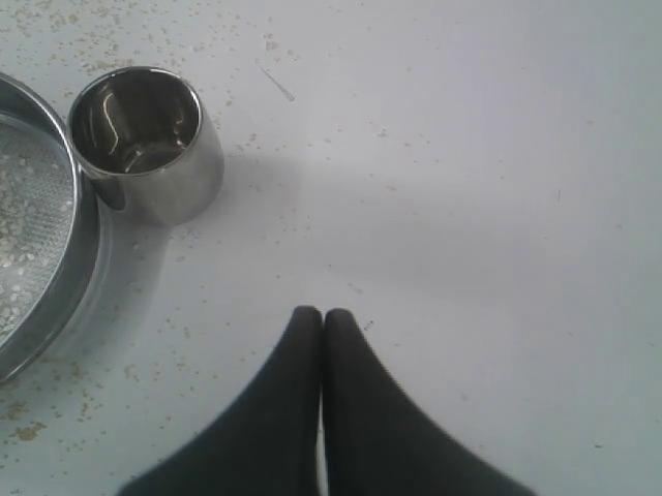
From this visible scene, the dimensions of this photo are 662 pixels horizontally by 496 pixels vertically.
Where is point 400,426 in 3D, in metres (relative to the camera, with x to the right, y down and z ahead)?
(0.010, 0.028, 0.073)

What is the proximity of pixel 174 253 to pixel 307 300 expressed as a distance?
3.58 inches

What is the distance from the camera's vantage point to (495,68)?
0.40m

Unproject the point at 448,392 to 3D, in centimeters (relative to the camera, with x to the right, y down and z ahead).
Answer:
(6.8, 9.5, 29.6)

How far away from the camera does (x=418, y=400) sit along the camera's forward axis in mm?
293

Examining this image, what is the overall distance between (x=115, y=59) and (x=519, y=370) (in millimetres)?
361

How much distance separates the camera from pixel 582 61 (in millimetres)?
408

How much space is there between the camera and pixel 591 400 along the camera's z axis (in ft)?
0.97

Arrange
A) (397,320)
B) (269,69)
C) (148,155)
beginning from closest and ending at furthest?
(397,320), (148,155), (269,69)

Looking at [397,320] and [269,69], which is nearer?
[397,320]

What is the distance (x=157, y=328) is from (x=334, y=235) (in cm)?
12.3

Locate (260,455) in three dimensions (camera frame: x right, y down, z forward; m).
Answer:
(-0.009, 0.029, 0.066)

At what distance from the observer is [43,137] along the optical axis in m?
0.35

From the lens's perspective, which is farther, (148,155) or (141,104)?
(148,155)

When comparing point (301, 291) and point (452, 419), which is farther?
point (301, 291)

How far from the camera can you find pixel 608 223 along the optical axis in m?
0.35

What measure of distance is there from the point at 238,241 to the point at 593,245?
233 millimetres

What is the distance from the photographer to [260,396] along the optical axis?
8.3cm

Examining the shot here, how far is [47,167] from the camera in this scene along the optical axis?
348mm

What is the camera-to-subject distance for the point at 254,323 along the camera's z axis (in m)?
0.31

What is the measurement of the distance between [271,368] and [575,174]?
1.090 feet

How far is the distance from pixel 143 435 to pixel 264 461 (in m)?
0.25

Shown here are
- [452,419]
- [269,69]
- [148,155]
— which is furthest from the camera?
[269,69]
